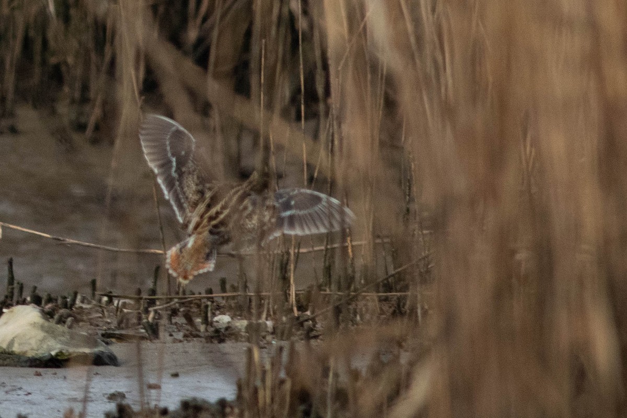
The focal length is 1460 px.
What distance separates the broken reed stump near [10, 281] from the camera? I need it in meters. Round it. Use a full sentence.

In camera coordinates, the broken reed stump near [10, 281] has a depth of 2.4 m.

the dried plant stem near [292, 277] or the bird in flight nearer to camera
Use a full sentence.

Checking the dried plant stem near [292, 277] against the bird in flight, the one with less depth is the dried plant stem.

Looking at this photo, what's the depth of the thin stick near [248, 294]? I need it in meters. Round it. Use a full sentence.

In camera coordinates, the thin stick near [248, 294] has a depth of 1.9 m.

